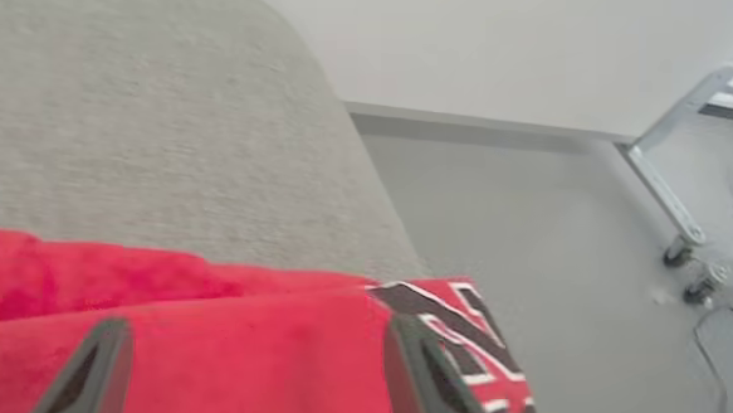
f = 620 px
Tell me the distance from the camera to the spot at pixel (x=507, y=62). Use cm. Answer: approximately 83.9 cm
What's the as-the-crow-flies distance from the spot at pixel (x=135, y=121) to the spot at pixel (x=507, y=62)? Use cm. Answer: approximately 65.3 cm
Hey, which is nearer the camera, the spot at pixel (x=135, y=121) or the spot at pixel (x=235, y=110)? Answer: the spot at pixel (x=135, y=121)
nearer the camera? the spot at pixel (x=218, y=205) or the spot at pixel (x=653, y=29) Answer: the spot at pixel (x=218, y=205)
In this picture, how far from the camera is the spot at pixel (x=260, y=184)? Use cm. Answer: approximately 28.2 cm
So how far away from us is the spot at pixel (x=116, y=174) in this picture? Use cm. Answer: approximately 23.8 cm
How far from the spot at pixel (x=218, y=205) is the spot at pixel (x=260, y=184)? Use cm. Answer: approximately 3.0 cm
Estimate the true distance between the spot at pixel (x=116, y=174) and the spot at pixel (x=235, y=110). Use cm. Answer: approximately 8.8 cm
